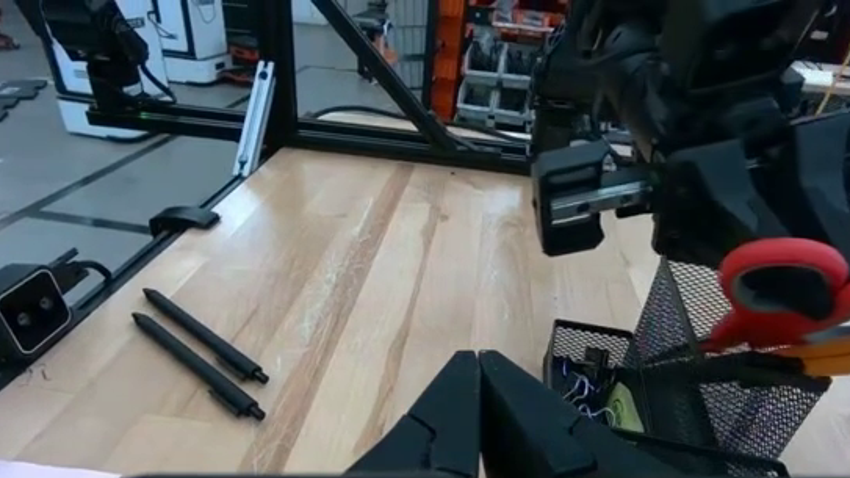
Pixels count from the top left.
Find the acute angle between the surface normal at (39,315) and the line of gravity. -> 85°
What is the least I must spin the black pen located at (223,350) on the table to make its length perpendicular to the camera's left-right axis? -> 55°
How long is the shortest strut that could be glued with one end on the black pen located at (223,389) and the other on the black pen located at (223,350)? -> 1.0 cm
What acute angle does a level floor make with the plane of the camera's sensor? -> 61°
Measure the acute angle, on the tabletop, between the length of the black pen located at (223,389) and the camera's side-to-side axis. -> 38°
